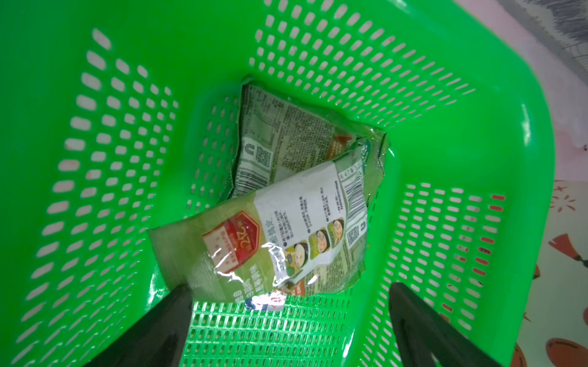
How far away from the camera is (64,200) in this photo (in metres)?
0.081

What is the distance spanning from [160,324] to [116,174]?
74 millimetres

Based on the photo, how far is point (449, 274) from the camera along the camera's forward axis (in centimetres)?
17.0

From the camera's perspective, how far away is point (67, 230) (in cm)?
8.6

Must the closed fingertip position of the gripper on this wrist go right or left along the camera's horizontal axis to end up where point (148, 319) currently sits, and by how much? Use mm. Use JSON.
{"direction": "left", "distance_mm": 50}

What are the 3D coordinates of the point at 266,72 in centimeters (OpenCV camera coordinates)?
(-1.6, -7.0, 14.4)

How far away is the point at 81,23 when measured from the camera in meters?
0.066

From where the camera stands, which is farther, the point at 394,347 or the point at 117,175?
the point at 394,347

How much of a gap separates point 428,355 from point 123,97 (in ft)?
0.534

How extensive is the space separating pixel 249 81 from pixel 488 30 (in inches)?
5.39

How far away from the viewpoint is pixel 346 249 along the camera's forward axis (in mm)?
154

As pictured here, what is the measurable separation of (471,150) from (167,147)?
0.738 ft

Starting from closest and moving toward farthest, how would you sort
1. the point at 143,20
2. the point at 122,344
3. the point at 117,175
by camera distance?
the point at 122,344 → the point at 143,20 → the point at 117,175

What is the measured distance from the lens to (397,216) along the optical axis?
0.682ft

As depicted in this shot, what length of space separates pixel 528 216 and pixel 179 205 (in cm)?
24.1

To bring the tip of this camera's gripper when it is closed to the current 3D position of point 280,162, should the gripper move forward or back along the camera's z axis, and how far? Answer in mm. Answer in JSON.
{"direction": "forward", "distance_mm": 65}

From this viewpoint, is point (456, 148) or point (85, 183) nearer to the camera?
point (85, 183)

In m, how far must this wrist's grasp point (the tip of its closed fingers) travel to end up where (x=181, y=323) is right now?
0.048

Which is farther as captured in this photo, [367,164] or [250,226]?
[367,164]

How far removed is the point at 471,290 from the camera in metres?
0.156

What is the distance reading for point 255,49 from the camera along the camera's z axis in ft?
0.411

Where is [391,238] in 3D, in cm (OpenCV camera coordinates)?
(10.3, 5.6, 20.9)

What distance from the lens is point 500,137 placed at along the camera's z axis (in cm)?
14.2

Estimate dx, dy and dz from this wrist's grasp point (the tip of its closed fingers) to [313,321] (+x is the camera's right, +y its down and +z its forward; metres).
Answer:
(0.022, 0.077, 0.101)

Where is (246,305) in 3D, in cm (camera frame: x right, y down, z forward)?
(-3.7, 10.0, 17.4)

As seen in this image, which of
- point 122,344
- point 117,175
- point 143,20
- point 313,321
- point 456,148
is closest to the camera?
point 122,344
